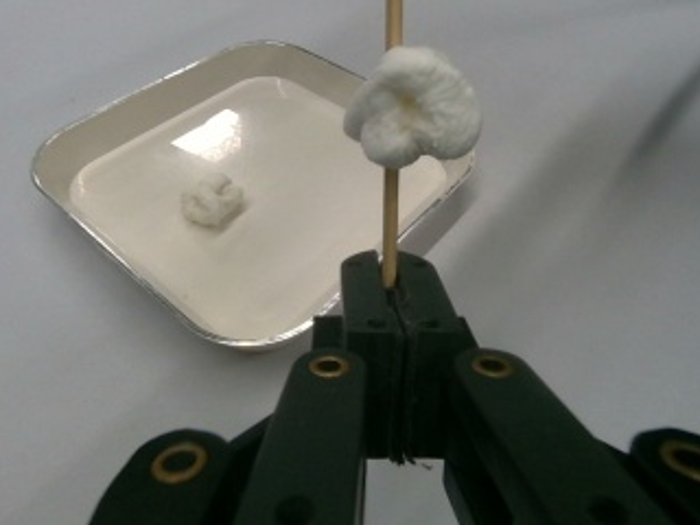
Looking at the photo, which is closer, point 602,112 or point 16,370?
point 16,370

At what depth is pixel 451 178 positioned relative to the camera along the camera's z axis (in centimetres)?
21.7

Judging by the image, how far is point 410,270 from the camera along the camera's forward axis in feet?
0.324

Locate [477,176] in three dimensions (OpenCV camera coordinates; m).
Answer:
(0.061, -0.042, 0.230)

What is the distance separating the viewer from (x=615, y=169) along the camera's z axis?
23.8cm

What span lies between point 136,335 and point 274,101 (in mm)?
148

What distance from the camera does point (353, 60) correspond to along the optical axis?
291mm

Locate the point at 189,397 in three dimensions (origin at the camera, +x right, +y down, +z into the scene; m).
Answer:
(-0.053, 0.044, 0.154)

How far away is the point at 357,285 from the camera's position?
0.093 metres

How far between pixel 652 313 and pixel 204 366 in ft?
0.555

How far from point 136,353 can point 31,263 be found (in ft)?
0.210

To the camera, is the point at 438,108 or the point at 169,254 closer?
the point at 438,108

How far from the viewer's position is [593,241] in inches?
8.17

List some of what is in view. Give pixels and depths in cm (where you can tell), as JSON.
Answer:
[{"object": "white square tray", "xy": [95, 138], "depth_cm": 21.4}, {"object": "white marshmallow", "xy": [412, 106], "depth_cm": 8.8}, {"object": "thin wooden skewer", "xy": [392, 224]}]

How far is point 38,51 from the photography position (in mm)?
278

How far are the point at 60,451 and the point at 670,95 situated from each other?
347mm

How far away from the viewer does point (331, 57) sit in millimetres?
291

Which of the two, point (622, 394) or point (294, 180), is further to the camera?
point (294, 180)
